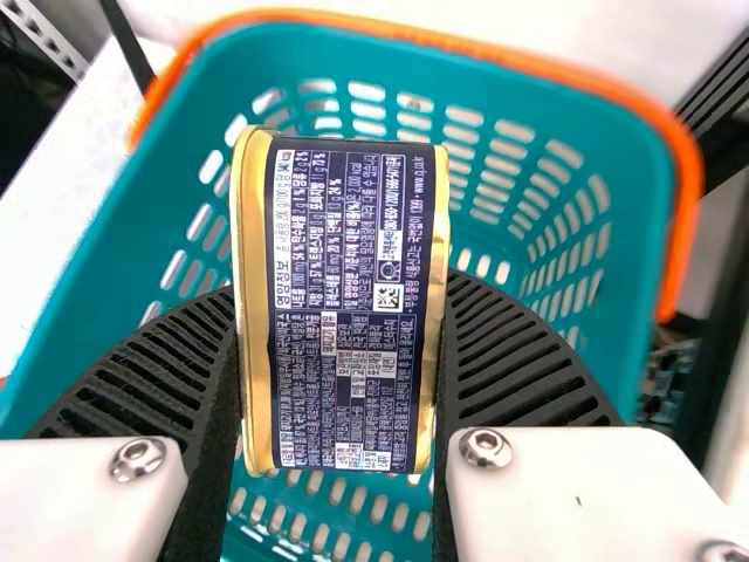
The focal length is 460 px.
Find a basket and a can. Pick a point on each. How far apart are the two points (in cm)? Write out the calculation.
Basket: pixel (574, 172), depth ≈ 28.5 cm
Can: pixel (339, 221), depth ≈ 10.3 cm
Difference across the image ≈ 14.2 cm
Depth difference = 28.5 − 10.3 = 18.2 cm
Straight-line distance = √(difference across the image² + depth difference²) = √(14.2² + 18.2²) = 23.1 cm
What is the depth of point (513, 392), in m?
0.09
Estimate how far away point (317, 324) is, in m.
0.11
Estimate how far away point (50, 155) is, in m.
0.56
